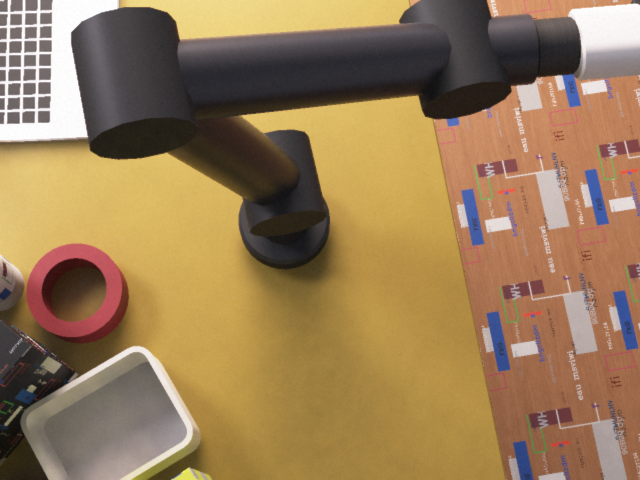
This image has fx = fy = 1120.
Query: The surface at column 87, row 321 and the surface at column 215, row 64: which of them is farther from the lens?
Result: surface at column 87, row 321
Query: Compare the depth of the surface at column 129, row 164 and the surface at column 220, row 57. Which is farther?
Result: surface at column 129, row 164
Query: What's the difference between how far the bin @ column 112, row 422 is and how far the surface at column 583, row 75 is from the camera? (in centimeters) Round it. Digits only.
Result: 29
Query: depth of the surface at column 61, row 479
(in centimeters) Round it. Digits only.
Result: 125
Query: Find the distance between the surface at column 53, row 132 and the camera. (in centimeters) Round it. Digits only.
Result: 140
